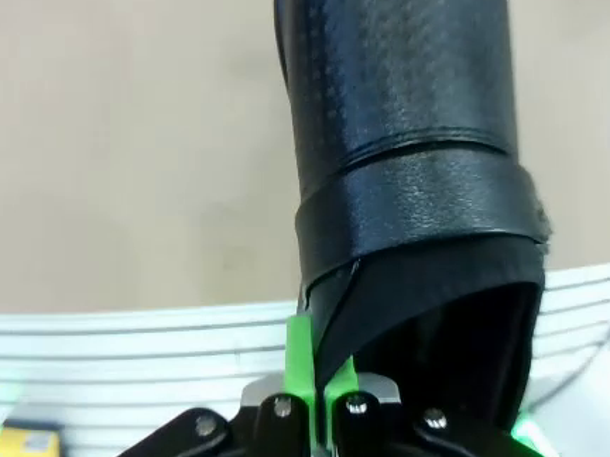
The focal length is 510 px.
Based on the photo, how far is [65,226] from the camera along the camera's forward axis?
13.13 inches

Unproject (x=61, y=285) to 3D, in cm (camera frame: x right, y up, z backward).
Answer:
(-17.7, -4.3, -34.3)

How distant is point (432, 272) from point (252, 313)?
1.392ft

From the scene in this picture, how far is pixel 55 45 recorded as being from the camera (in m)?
0.303

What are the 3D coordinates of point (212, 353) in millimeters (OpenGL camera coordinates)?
(-97, -131, -522)

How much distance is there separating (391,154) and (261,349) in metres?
0.440

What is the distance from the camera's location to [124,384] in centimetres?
52.0

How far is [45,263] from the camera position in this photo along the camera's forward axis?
338mm

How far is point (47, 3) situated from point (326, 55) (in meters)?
0.269

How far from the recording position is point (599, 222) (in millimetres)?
394

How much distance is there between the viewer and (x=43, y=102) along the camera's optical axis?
0.311 meters

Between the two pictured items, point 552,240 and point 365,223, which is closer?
point 365,223

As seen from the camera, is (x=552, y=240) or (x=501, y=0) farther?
(x=552, y=240)

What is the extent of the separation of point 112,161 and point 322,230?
0.251 m

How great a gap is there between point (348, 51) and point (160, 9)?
0.235 meters

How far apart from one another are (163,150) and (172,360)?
10.72 inches

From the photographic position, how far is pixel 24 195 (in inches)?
12.75

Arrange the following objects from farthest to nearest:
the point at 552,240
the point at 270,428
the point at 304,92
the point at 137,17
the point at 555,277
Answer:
the point at 555,277
the point at 552,240
the point at 137,17
the point at 304,92
the point at 270,428

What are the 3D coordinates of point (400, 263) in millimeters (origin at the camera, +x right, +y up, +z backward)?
(20, -8, -109)

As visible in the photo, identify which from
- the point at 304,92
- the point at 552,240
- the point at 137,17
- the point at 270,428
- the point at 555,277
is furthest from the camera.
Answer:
the point at 555,277

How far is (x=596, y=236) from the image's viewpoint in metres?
0.397

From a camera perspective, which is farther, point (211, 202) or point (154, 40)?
point (211, 202)

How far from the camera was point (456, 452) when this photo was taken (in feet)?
0.302
